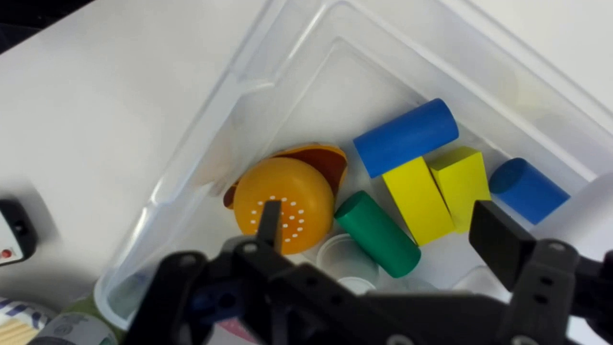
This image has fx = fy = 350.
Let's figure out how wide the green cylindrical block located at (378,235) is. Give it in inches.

about 1.1 in

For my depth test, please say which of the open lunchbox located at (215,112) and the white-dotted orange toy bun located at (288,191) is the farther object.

the white-dotted orange toy bun

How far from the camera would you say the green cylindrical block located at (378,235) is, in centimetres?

about 23.6 cm

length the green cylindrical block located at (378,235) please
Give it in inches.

about 2.6 in

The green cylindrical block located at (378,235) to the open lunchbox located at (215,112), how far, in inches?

about 5.7 in

